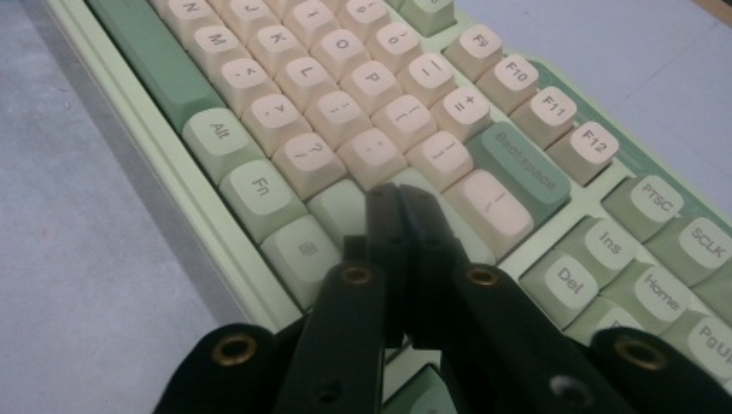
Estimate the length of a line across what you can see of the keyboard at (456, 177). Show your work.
Real span ≈ 20.6 cm
Edge pixels: (130, 135), (717, 212)
Span in the image = √((717 - 130)² + (212 - 135)²) = 592 px
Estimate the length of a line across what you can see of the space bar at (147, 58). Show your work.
Real span ≈ 1.7 cm
Edge pixels: (133, 69), (173, 40)
Span in the image = √((173 - 133)² + (69 - 40)²) = 49 px
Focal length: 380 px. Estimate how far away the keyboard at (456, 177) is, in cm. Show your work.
Depth = focal length · real span / span in the image = 380 · 20.6 / 592 = 13.2 cm
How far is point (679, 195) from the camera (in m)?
0.12
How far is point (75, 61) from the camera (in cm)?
15.1
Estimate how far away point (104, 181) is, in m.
0.13
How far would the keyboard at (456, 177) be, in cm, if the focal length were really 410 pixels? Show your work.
Depth = focal length · real span / span in the image = 410 · 20.6 / 592 = 14.3 cm
